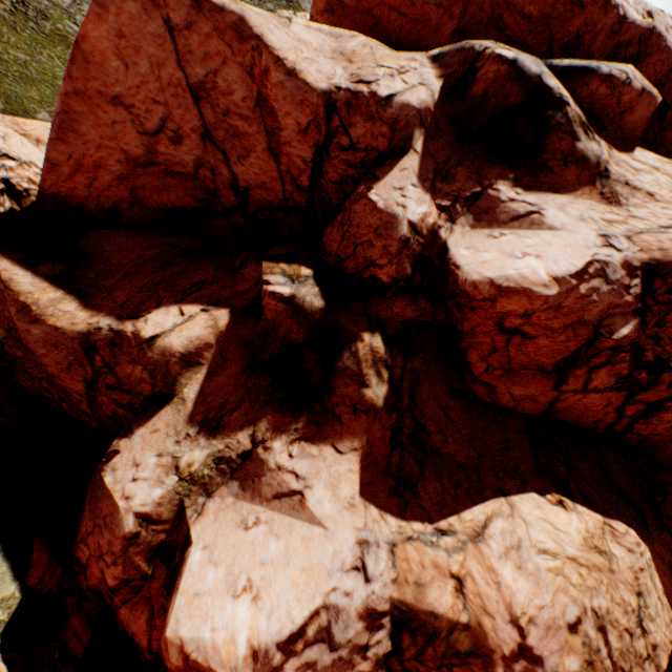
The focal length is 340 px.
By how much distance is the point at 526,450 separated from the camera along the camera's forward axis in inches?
546

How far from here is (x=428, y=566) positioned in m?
10.8

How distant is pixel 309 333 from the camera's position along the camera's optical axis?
47.7 feet

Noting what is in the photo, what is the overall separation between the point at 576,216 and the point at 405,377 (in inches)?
419

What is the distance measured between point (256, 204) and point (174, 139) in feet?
17.1

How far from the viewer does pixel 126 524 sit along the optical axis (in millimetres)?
12125

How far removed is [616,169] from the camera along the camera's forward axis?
16.6 meters

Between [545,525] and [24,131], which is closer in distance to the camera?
[545,525]

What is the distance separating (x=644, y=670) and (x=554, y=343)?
409 inches

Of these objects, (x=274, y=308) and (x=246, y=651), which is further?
(x=274, y=308)

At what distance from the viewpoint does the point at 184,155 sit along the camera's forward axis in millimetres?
18531

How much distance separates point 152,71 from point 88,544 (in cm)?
2178

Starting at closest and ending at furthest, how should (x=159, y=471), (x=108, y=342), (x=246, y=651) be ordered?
(x=246, y=651), (x=159, y=471), (x=108, y=342)

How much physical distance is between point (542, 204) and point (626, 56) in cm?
1276

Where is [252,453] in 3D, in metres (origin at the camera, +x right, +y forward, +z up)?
(-3.40, 13.70, -4.77)

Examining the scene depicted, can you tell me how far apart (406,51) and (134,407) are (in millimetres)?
24453

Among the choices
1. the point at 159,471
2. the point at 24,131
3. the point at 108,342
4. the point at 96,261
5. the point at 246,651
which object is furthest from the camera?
the point at 24,131

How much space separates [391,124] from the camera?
16172 millimetres

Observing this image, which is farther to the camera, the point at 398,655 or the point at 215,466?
the point at 215,466

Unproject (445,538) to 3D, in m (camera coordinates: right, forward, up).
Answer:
(3.70, 11.34, -6.82)

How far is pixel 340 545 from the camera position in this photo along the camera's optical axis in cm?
1148

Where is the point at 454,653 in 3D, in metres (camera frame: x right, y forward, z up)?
(3.40, 9.68, -9.15)

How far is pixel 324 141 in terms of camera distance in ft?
56.3
